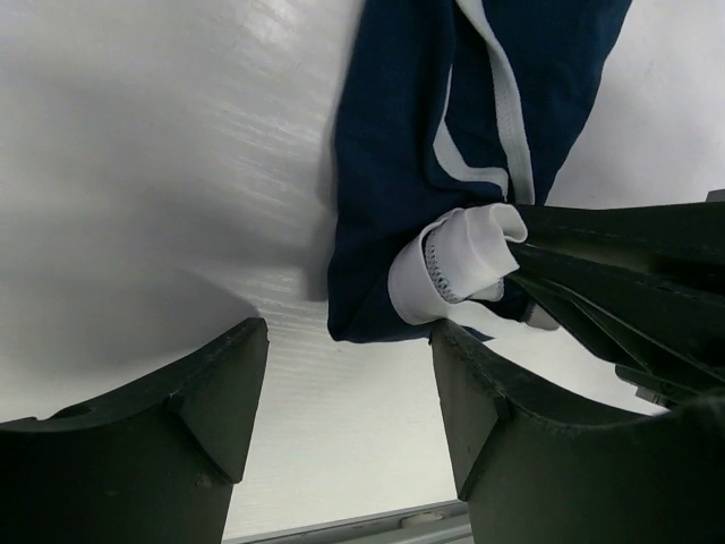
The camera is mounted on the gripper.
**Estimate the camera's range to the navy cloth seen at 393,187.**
14.0 cm

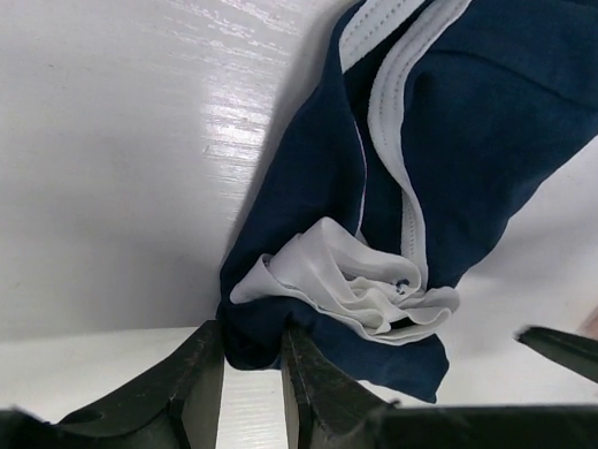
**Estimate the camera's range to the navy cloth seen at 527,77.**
11.8 cm

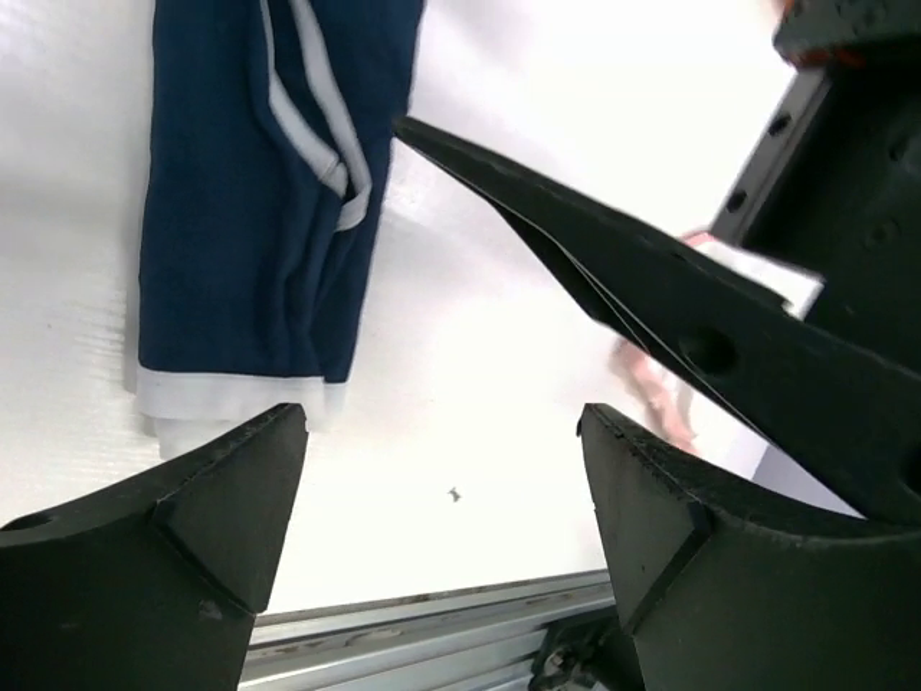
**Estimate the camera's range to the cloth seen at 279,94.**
18.8 cm

